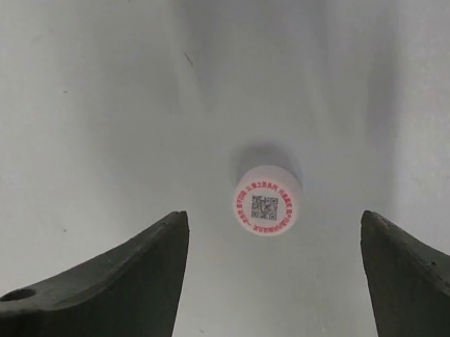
the white cap distance (gripper tips): 3 centimeters
